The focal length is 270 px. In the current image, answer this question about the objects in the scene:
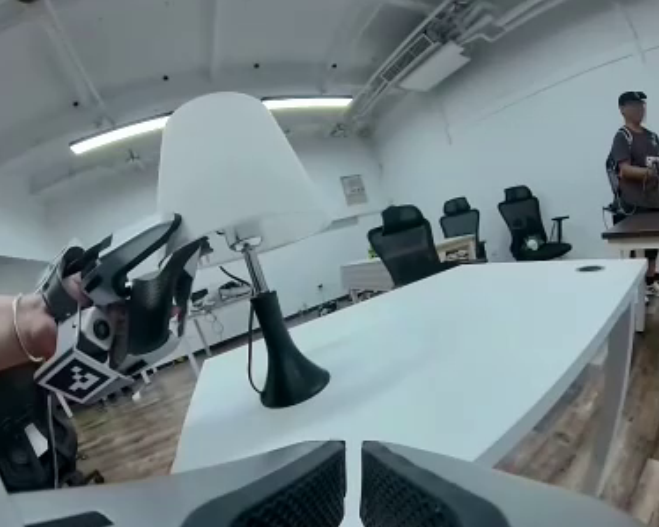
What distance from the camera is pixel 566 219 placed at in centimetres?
233.7

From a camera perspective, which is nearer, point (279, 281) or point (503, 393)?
point (503, 393)

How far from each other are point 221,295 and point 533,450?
10.320 ft

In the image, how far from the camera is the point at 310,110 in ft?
13.433

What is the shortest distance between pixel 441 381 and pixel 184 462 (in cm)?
29.3

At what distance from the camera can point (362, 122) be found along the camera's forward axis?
15.648 feet

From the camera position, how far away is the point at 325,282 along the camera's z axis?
4726mm

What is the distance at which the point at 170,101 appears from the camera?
9.620 feet

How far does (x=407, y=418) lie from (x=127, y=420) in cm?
323.1

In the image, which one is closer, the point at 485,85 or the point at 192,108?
the point at 192,108

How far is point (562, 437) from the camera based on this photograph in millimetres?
713

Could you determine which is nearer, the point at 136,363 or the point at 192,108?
the point at 136,363

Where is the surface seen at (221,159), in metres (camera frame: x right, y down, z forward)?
(-0.111, -0.108, 0.266)

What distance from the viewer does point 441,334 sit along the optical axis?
37.5 centimetres

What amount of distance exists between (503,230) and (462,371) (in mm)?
3592

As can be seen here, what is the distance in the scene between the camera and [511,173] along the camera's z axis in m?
2.838

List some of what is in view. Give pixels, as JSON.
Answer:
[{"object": "person", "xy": [642, 159]}]

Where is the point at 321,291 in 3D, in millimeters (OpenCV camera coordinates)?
(-143, 491, 4694)
